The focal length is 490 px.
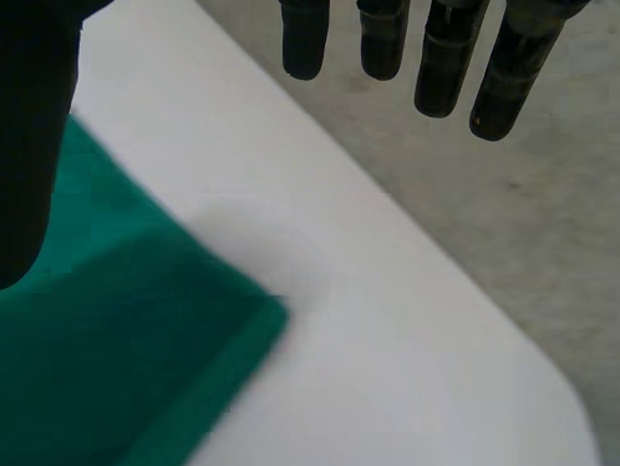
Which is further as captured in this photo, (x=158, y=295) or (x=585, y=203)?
(x=585, y=203)

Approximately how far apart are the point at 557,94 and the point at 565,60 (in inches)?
1.25

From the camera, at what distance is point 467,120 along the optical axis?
1.774ft

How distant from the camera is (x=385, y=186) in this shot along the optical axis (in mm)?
593

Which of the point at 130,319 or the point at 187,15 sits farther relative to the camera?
the point at 187,15

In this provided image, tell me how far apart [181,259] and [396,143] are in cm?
34.2

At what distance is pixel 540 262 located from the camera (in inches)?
22.10

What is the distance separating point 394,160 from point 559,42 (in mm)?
197

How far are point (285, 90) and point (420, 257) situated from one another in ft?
0.832

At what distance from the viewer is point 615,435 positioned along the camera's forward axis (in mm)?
598

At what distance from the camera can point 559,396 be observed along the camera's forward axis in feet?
1.844

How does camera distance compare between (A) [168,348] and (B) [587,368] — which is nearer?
(A) [168,348]

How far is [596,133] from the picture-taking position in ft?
1.652

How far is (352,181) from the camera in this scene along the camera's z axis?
0.536 metres

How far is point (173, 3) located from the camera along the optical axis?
1.772ft

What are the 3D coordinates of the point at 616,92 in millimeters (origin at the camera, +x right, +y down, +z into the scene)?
(295, -134, 487)

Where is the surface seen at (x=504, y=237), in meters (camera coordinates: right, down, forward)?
(0.220, 0.005, 0.566)

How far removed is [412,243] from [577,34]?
25.4 centimetres

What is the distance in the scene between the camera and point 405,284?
0.478 meters

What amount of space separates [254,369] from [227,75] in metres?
0.321

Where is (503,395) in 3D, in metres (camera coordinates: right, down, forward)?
(0.187, 0.157, 0.476)
